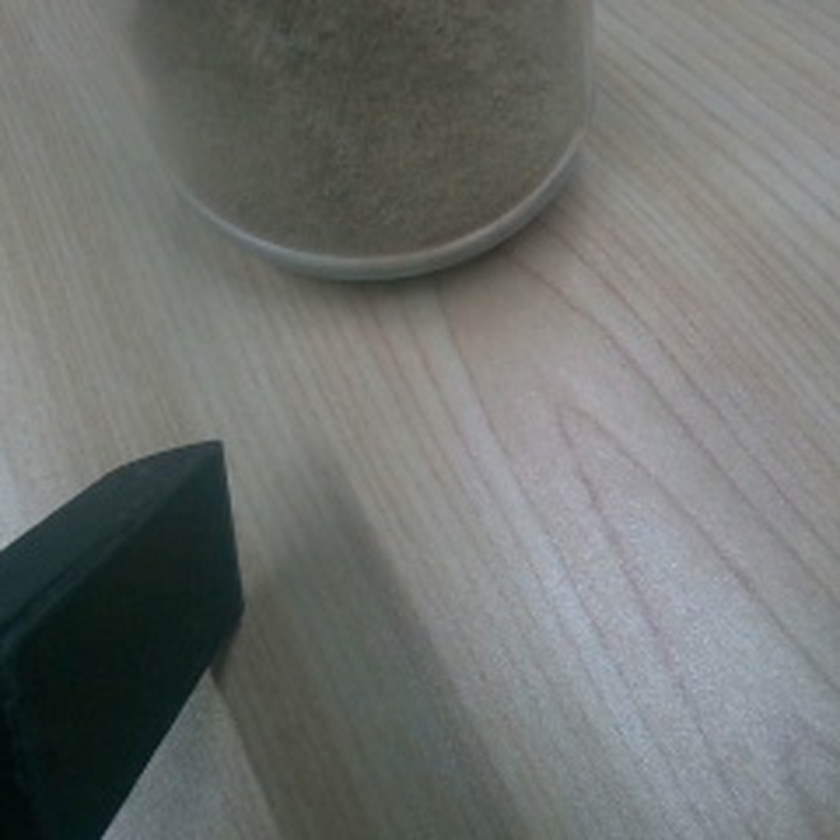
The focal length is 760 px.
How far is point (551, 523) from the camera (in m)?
0.128
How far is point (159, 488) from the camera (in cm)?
7.6
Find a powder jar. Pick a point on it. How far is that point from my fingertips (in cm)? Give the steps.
Where the fingertips would meet: at (590, 463), depth ≈ 11.2 cm
Powder jar: at (369, 131), depth ≈ 11.9 cm
Forward = object depth − fingertip depth = 11.9 − 11.2 = 0.7 cm
Right of the fingertips ≈ -3.4 cm
Down from the fingertips ≈ -5.2 cm
Straight-line distance = √(forward² + right² + down²) = √(0.7² + (-3.4)² + (-5.2)²) = 6.3 cm
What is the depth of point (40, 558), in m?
0.064
